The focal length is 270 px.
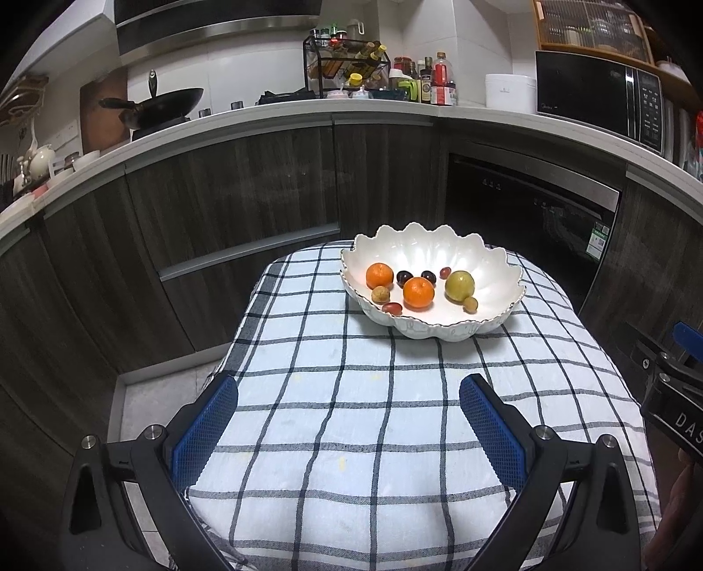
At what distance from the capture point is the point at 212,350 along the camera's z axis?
0.890 meters

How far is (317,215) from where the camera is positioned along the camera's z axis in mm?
790

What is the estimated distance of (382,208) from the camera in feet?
2.836

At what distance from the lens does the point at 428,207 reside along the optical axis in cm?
93.4

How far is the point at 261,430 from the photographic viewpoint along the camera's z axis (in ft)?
0.816

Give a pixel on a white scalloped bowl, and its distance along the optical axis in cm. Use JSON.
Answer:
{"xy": [483, 264], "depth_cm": 43.6}

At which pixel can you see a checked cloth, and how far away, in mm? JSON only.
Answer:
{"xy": [352, 417], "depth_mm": 264}

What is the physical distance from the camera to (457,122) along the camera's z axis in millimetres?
694

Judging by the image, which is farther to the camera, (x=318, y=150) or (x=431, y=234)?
(x=318, y=150)

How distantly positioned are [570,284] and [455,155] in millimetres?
549

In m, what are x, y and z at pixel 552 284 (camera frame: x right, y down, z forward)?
(0.413, -0.029, 0.431)

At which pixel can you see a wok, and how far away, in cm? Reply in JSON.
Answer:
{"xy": [167, 103], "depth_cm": 52.6}

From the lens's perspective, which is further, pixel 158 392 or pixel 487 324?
pixel 158 392

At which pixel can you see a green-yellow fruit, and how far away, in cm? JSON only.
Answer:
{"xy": [459, 286], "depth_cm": 38.3}

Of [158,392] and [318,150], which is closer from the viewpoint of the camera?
[318,150]

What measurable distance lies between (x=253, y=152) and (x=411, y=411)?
2.266ft

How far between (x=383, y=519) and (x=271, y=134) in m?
0.790

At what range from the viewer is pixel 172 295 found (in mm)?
716

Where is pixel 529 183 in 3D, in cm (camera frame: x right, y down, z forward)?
(48.1, -30.7, 55.3)

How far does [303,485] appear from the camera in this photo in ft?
0.660

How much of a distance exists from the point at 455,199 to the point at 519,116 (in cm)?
40.8
